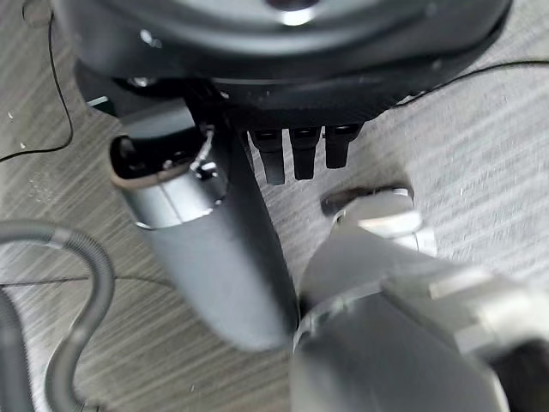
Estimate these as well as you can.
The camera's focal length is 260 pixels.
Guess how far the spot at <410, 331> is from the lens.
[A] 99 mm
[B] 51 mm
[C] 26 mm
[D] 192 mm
A
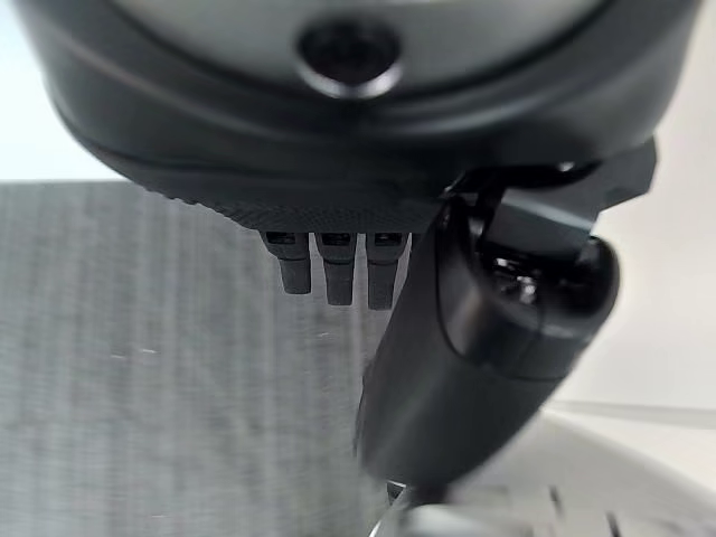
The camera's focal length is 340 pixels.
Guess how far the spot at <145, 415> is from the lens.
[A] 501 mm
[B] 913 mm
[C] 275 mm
A
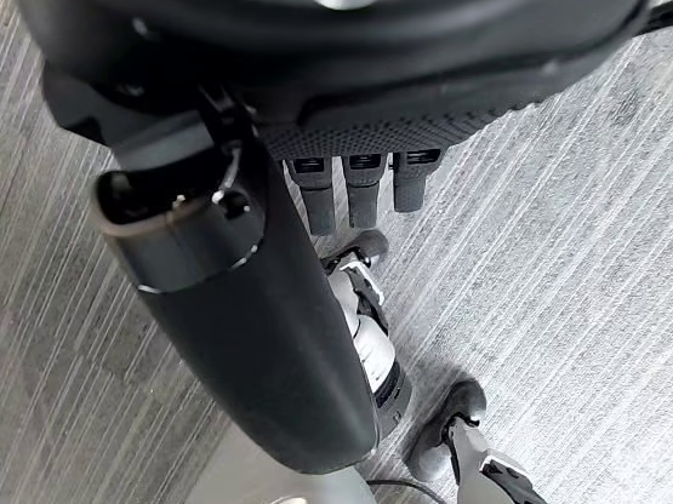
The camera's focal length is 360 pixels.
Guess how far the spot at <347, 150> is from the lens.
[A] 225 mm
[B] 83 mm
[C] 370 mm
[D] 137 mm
B
